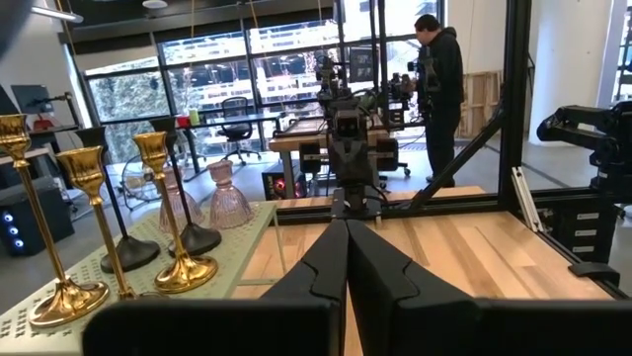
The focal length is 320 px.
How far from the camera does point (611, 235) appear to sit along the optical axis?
760mm

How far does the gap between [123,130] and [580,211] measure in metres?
5.364

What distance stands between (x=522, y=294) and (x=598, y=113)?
564 mm

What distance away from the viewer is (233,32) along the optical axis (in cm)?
437.7

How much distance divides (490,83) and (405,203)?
4023 mm

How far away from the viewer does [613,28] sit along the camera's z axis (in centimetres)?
337.5

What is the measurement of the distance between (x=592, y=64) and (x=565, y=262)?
4.211m

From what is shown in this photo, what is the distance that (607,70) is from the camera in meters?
3.491

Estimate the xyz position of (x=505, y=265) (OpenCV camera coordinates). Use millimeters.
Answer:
(338, 152, 573)

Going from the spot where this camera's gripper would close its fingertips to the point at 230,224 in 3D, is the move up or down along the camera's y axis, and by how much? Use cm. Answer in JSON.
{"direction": "down", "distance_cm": 4.7}

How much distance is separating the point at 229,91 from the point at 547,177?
13.173 feet

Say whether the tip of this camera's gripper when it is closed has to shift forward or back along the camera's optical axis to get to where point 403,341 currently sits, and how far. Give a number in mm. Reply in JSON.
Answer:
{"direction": "back", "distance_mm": 54}

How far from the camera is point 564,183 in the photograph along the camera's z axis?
9.379ft

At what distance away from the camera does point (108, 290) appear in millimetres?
357

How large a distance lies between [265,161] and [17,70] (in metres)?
3.121

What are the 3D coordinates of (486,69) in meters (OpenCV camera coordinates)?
(2.163, -1.433, 4.081)

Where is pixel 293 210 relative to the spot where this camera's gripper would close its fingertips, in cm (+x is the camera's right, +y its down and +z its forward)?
(-7.8, 6.1, 78.4)

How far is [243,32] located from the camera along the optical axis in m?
4.359

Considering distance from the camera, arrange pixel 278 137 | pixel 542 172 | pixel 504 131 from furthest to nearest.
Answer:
pixel 542 172, pixel 278 137, pixel 504 131

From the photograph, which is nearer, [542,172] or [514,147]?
[514,147]

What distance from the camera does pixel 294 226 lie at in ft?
2.730

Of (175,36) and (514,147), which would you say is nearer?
(514,147)

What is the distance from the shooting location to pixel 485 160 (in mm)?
3653

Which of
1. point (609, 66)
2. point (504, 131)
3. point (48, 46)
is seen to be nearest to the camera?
point (504, 131)

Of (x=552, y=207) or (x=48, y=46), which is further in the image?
(x=48, y=46)

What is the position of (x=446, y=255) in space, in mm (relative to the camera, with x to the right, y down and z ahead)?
(253, 146, 626)

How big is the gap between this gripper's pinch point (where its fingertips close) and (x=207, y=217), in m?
0.462
